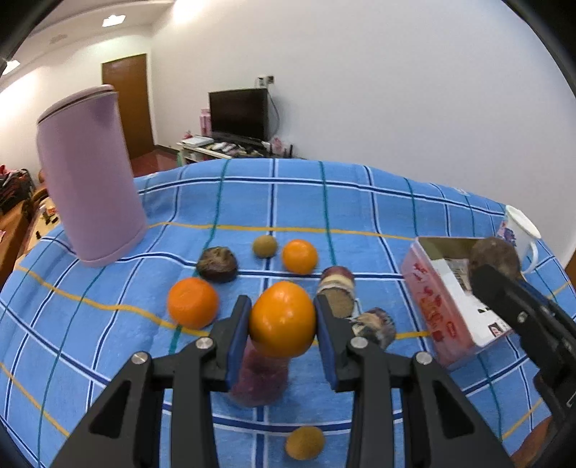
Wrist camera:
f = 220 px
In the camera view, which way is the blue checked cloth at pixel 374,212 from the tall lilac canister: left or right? right
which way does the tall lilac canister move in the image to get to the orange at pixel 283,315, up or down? down
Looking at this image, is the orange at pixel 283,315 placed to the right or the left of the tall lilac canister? right
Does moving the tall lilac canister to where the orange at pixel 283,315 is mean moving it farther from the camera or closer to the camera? closer
